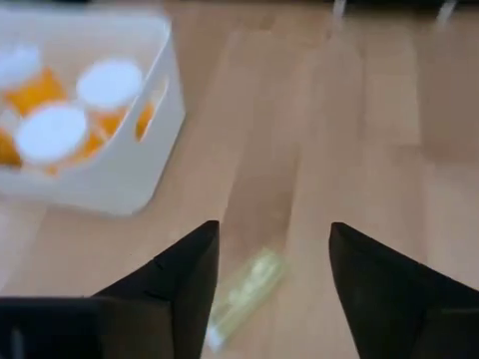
(1) What forward distance along the gripper's axis separates the fingertips from the small pale bottle at (243,284)?
Solution: about 7.9 centimeters
(2) Right or left: which way to slide the gripper toward the small pale bottle at (243,284)?
Solution: left
(3) camera image wise should i go up or down to be aiming at the small pale bottle at (243,284)
Solution: down
